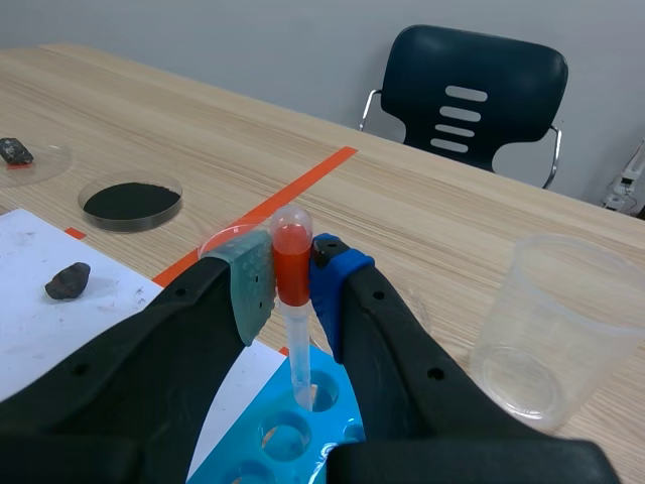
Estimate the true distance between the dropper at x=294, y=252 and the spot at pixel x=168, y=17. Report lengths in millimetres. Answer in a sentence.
distance from the dropper at x=294, y=252 to the spot at pixel x=168, y=17 is roughly 1207 millimetres

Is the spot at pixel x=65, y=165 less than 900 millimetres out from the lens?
Yes.

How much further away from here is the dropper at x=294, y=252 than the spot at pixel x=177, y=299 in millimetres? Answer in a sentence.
Depth-wise, the dropper at x=294, y=252 exceeds the spot at pixel x=177, y=299 by 34 millimetres.

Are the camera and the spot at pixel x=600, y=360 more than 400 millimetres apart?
No.

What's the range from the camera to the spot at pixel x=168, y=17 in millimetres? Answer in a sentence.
As far as I can tell, the spot at pixel x=168, y=17 is 1063 millimetres from the camera.

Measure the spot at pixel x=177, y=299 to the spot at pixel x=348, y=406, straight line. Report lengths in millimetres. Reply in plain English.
Straight-line distance, the spot at pixel x=177, y=299 to the spot at pixel x=348, y=406: 102 millimetres.

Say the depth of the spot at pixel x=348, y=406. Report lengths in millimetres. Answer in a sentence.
From the viewpoint of this photo, the spot at pixel x=348, y=406 is 157 millimetres away.

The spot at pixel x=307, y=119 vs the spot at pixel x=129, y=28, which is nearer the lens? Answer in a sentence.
Out of the spot at pixel x=307, y=119 and the spot at pixel x=129, y=28, closest to the camera is the spot at pixel x=307, y=119.

